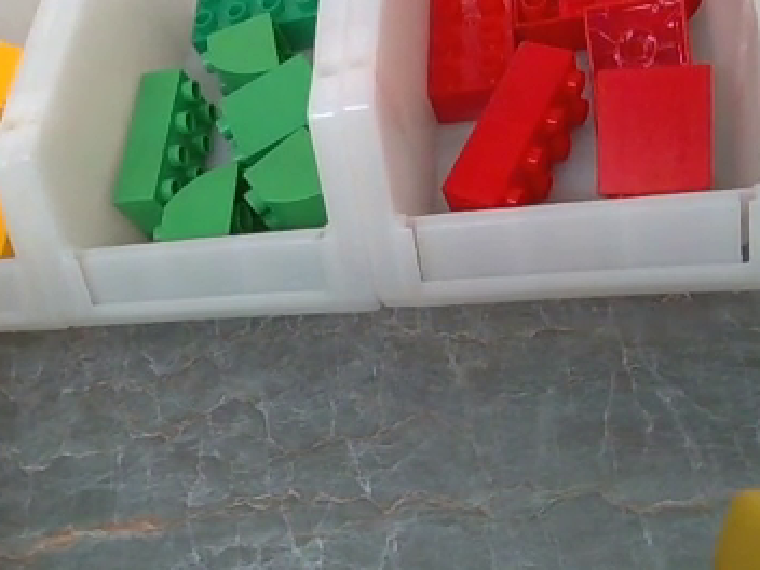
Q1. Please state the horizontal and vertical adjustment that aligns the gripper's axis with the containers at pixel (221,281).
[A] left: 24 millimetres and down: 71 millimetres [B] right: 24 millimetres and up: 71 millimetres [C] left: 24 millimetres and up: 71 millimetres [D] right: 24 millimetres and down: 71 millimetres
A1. A

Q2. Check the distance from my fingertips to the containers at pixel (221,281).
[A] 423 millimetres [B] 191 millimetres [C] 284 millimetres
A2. B

